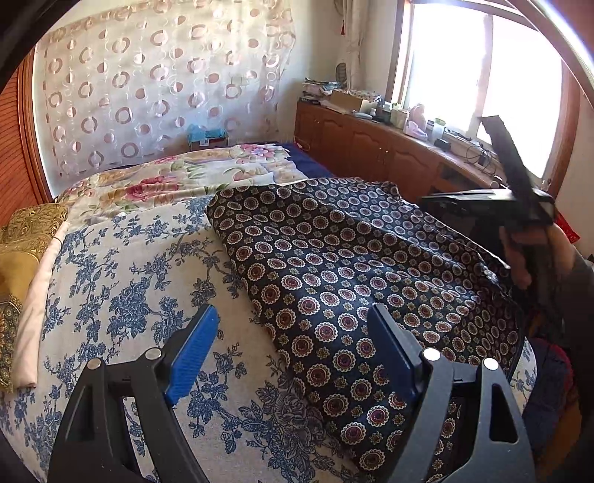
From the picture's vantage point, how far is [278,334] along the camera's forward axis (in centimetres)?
15.4

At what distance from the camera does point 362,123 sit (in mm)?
1254

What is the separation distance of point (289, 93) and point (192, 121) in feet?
2.770

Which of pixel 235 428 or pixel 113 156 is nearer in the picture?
pixel 235 428

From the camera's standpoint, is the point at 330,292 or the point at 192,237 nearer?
the point at 330,292

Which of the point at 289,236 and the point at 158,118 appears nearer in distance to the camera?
the point at 289,236

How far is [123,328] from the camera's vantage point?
0.144 meters

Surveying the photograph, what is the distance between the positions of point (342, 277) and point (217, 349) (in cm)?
11.7

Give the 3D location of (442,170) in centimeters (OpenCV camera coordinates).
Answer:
(76.0, -39.7, 91.7)

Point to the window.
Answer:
(479,78)

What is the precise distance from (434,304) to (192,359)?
0.193m

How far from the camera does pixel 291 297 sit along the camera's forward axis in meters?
0.164

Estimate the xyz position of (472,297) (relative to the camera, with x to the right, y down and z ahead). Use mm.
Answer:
(189, 50, 179)

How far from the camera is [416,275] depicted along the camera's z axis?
206 mm

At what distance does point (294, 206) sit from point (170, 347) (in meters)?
0.204

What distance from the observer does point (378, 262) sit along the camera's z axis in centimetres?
21.7

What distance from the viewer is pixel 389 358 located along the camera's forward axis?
7.8 centimetres

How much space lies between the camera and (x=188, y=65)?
1.131 metres
